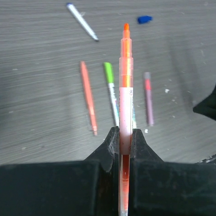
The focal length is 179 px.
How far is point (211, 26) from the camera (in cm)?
47.7
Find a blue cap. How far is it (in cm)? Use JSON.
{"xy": [144, 19], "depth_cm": 38.8}
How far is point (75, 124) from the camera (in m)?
0.337
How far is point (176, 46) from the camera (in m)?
0.432
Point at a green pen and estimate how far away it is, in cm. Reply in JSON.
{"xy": [111, 91], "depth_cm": 35.8}
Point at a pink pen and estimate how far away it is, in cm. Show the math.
Location: (148, 97)
Edge pixels: (146, 72), (151, 125)
Span in pixels = √((151 - 146)² + (125 - 72)²) = 53 px
Physical span ≈ 11.6 cm
Distance = focal length · physical span / span in pixels = 179 · 11.6 / 53 = 39.2 cm
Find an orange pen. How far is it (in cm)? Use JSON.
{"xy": [88, 96], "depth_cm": 34.0}
